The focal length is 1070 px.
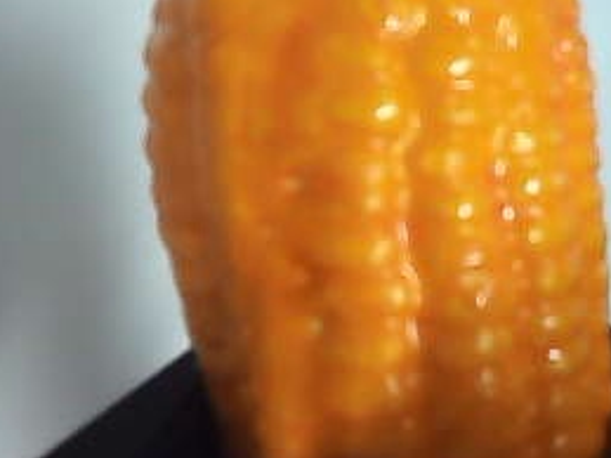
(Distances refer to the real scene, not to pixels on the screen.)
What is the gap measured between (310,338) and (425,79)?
2.5 centimetres

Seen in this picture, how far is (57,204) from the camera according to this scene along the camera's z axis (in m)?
0.23

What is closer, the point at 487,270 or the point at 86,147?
the point at 487,270

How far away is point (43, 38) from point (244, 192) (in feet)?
0.46

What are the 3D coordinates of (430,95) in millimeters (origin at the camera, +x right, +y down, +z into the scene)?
(11, -12, 92)

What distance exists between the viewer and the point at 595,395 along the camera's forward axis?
103 mm

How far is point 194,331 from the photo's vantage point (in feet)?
0.35

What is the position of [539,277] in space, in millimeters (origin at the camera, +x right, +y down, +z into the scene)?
(21, 4, 97)

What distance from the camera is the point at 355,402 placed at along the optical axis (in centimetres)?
9.6

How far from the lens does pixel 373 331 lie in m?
0.10

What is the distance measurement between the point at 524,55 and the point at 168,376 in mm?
52

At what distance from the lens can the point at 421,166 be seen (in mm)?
93

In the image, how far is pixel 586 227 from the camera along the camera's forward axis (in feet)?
0.33

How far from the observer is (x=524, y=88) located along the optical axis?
0.10 metres

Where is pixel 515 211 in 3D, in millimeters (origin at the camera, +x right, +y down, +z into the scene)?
(19, -2, 96)

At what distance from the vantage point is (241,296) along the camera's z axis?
0.321 feet

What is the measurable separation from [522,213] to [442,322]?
0.040 ft

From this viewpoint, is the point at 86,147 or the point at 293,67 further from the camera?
the point at 86,147

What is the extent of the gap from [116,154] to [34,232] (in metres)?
0.02

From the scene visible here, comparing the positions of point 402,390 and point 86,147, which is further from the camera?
point 86,147
